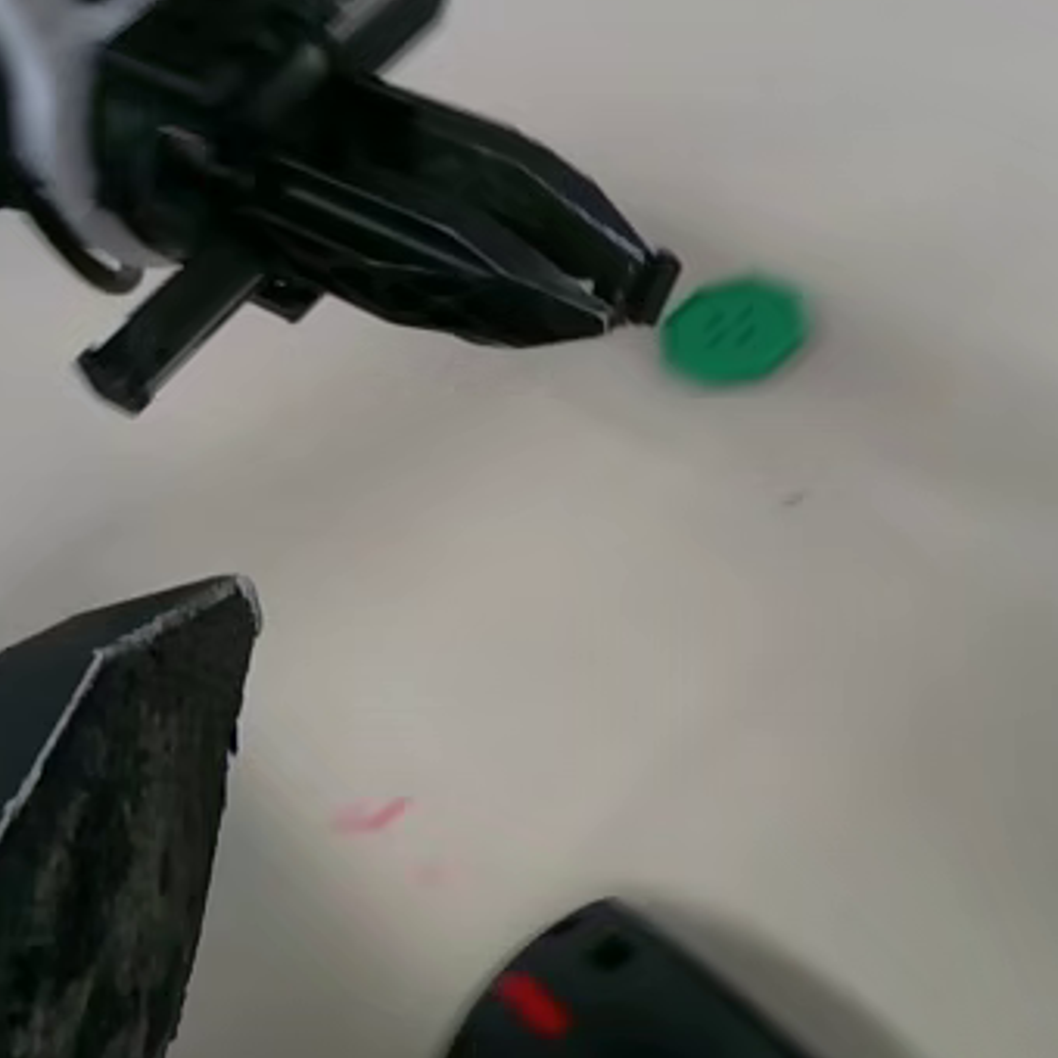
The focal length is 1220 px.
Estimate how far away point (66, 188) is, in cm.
23.6
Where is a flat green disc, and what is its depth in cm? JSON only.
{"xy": [735, 331], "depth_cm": 38.2}
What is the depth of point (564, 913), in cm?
27.0
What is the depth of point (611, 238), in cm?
20.9
